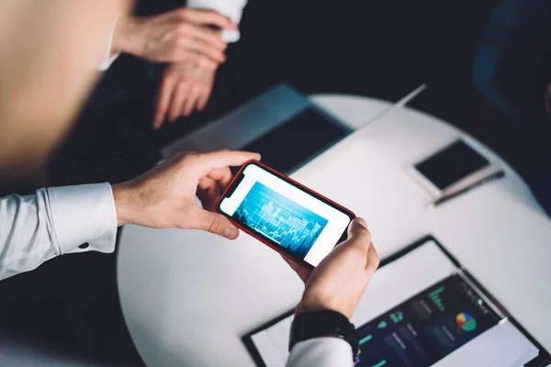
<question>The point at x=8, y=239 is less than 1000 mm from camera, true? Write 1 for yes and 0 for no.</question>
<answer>1</answer>
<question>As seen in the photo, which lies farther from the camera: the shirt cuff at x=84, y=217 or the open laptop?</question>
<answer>the open laptop</answer>
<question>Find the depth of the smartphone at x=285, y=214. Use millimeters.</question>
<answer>719 mm</answer>
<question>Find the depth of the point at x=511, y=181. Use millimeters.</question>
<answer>841 mm</answer>
